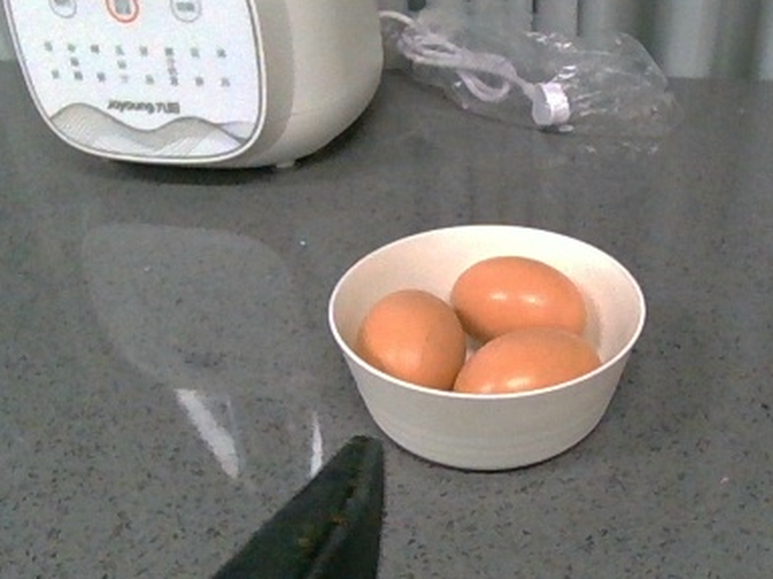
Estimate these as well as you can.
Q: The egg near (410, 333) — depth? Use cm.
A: 29.6 centimetres
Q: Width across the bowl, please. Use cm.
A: 10.8 centimetres
